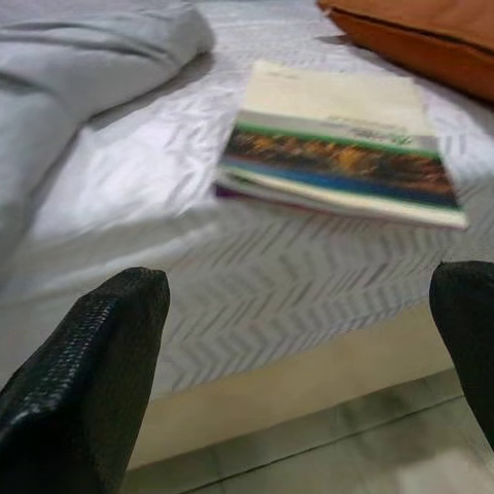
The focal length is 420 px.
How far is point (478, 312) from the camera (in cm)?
8.0
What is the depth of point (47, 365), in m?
0.060
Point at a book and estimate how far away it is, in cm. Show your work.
Location: (322, 141)
Edge pixels: (233, 128), (439, 153)
Size in pixels = sqrt((439 - 233)^2 + (153 - 128)^2) = 208 px
Real size ≈ 20.1 cm
Distance = focal length * real size / size in pixels = 420 * 20.1 / 208 = 40.6 cm
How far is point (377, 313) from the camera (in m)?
0.463
